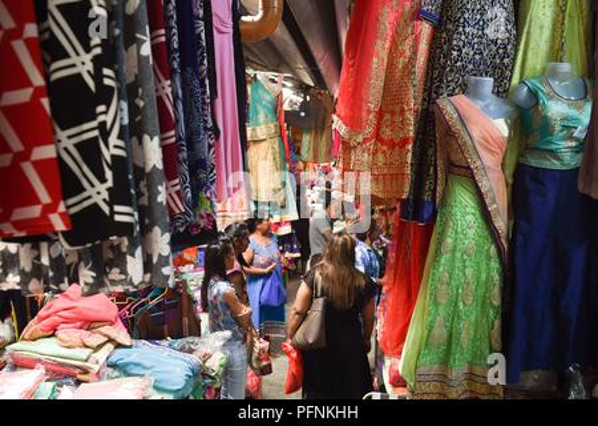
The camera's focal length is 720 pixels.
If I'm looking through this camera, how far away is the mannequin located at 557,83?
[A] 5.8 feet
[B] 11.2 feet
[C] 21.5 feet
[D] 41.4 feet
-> [B]
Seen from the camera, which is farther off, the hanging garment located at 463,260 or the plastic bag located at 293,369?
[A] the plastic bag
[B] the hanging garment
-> [A]
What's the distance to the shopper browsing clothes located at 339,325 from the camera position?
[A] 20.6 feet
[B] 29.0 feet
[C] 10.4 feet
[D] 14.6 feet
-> [D]
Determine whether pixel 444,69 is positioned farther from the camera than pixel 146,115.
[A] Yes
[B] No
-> [A]
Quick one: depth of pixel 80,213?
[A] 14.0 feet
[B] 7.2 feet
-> [B]
